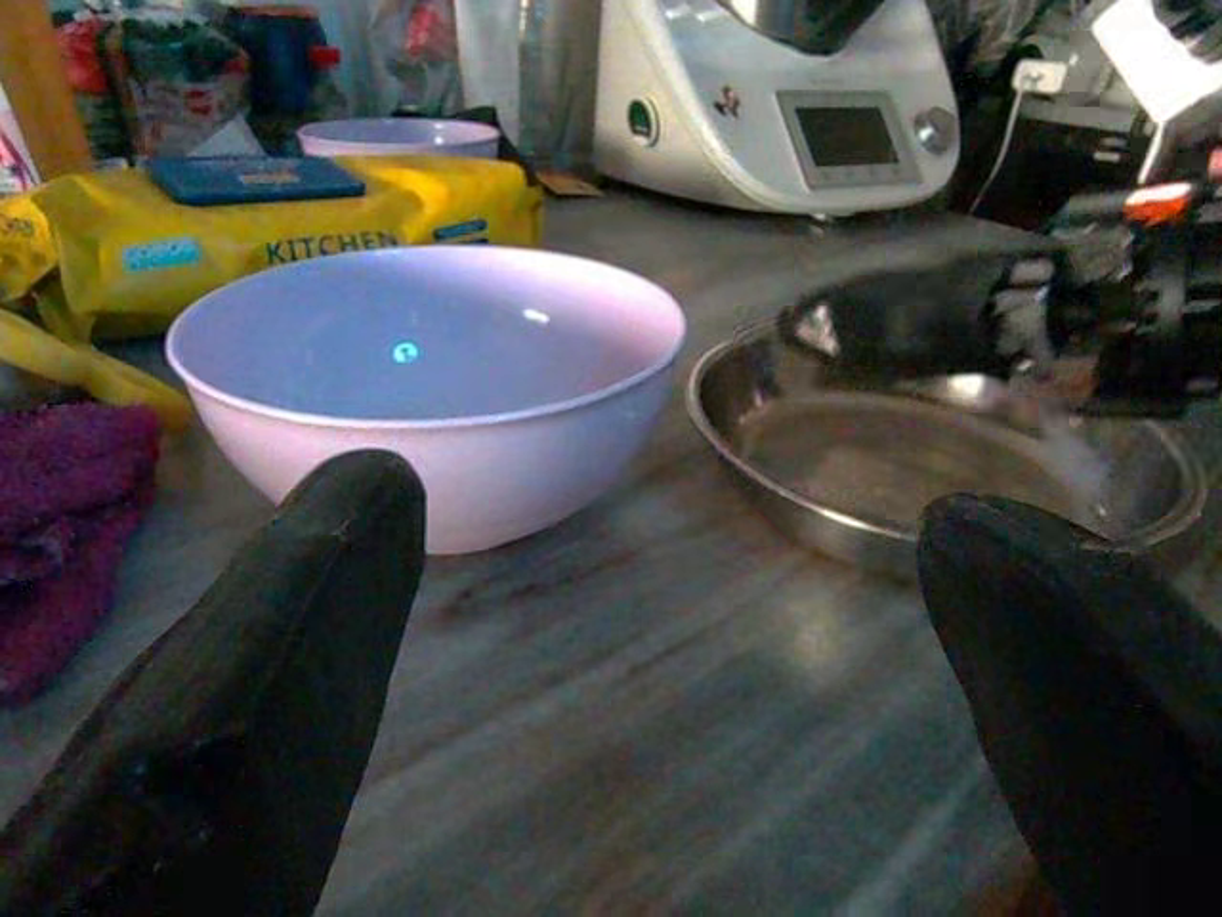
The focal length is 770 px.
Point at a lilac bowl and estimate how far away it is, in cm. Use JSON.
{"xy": [426, 373], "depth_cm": 26.3}
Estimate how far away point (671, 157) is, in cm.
59.0
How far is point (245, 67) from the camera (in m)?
0.506
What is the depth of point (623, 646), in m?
0.193
